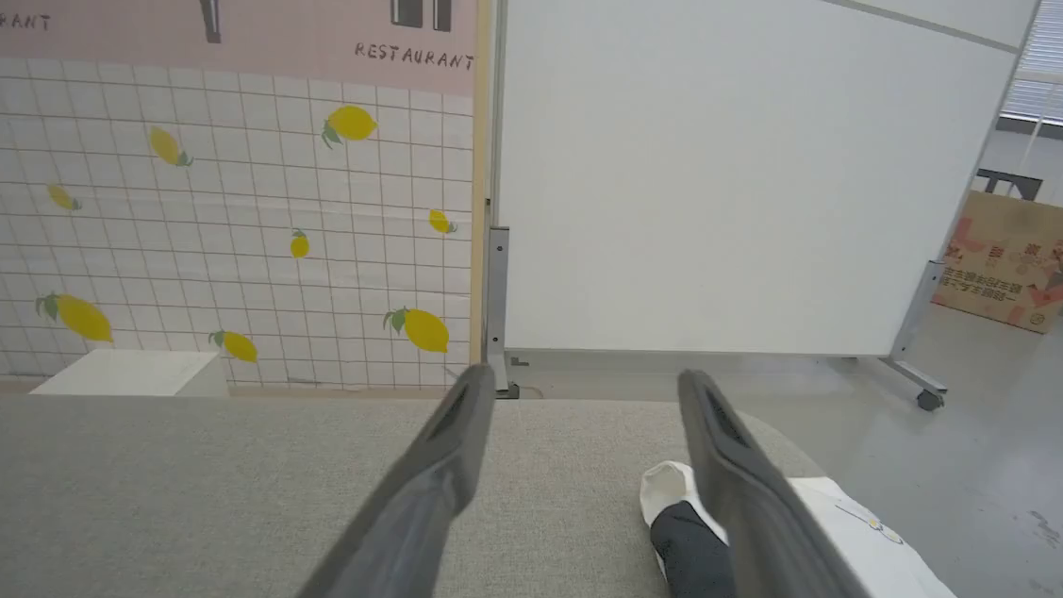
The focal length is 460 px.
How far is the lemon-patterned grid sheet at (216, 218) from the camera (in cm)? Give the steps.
Real span ≈ 46.6 cm
Opposite edges: (213, 349), (221, 71)
Span in pixels = √((221 − 213)² + (349 − 71)²) = 278 px
Distance from the camera = focal length × real span / span in pixels = 460 × 46.6 / 278 = 77.1 cm
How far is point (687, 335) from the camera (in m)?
1.17
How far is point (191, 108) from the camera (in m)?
0.67
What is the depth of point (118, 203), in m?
0.70
